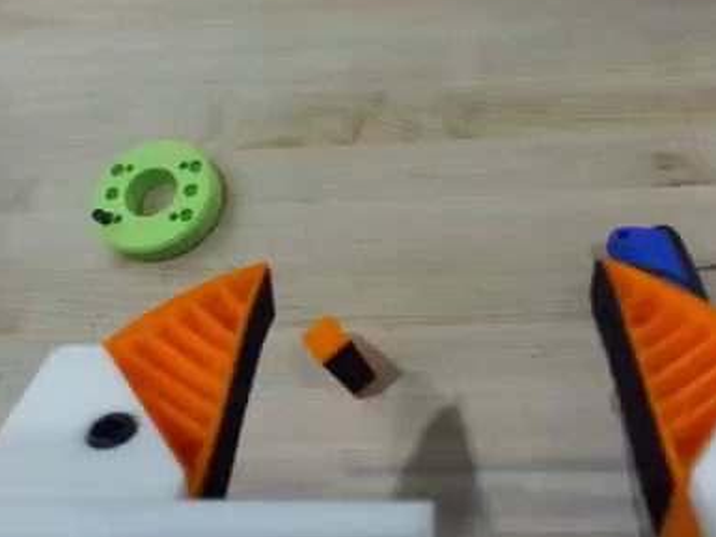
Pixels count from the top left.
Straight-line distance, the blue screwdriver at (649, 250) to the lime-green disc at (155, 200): 339mm.
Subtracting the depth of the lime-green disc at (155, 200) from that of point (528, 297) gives -79mm.
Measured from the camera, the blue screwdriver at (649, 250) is 385mm away.
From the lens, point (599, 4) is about 497mm away.
